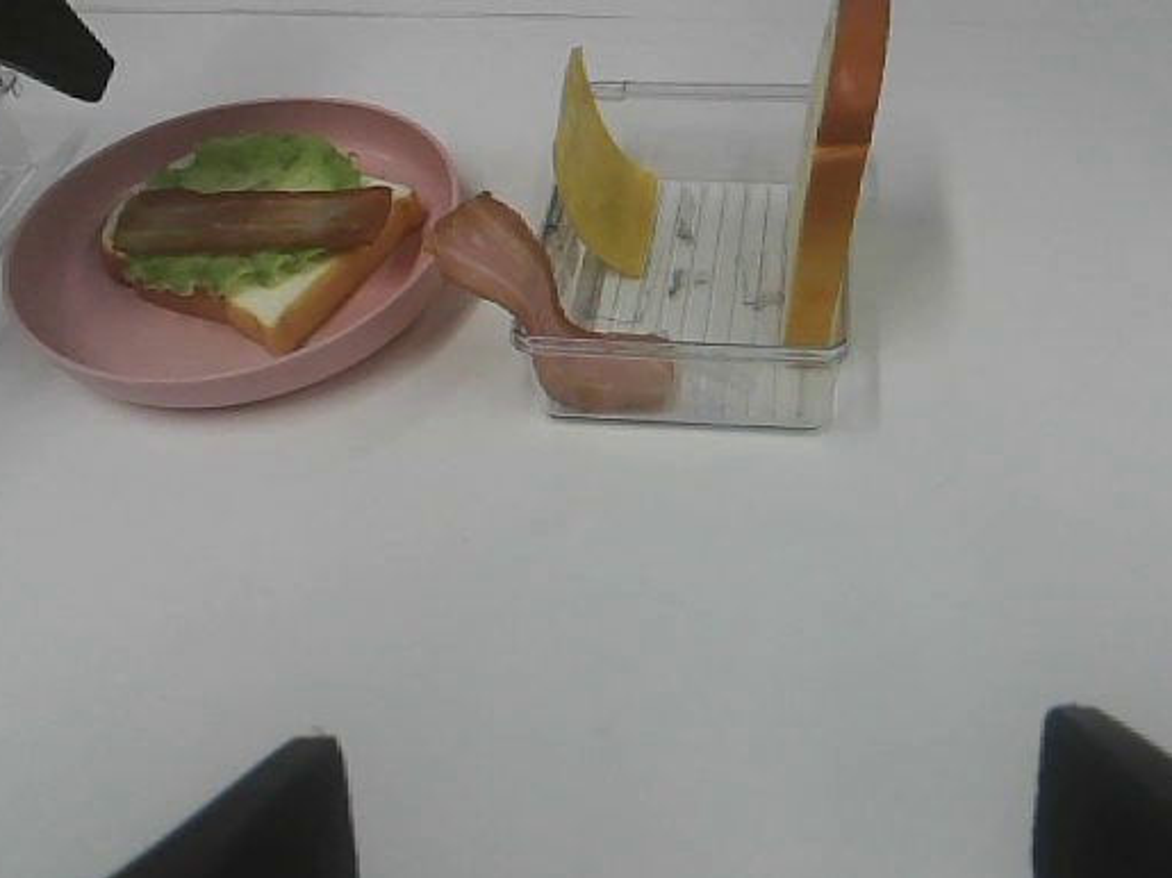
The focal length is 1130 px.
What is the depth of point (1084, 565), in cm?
42.1
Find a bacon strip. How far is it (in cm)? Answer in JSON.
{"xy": [162, 221], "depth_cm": 52.6}
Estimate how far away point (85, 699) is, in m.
0.401
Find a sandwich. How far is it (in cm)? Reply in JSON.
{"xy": [253, 233], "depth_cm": 51.7}
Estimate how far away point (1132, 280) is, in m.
0.522
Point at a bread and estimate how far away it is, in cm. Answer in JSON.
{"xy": [278, 317], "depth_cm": 49.3}
